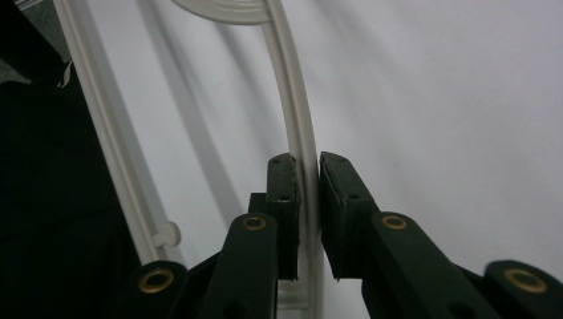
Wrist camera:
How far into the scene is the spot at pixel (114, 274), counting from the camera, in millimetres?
207 millimetres
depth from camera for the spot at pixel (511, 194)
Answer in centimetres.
15.1 centimetres
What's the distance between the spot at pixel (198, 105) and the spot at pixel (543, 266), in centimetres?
20.3 centimetres
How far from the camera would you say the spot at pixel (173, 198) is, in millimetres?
164 millimetres
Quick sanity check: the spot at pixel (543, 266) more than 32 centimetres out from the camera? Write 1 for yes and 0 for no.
0
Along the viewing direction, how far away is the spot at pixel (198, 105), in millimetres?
179 millimetres
